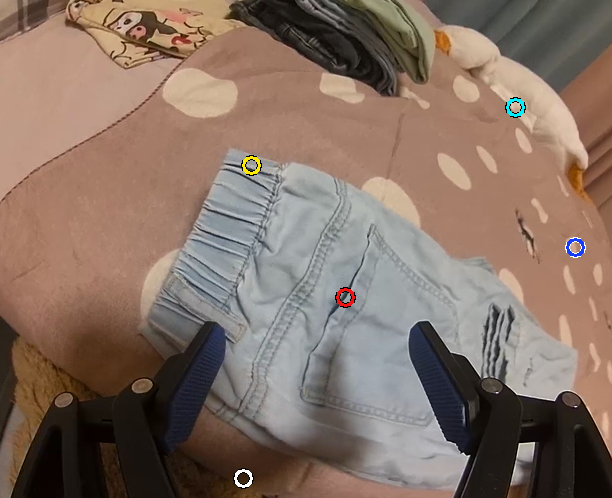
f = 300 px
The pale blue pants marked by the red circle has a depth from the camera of 6.5 inches.
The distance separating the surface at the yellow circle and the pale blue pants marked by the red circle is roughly 3.4 inches.
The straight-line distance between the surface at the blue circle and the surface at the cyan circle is 16.9 inches.
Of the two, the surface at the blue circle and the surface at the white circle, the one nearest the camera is the surface at the white circle.
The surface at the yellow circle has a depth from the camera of 5.6 inches.
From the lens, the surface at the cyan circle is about 25.2 inches away.
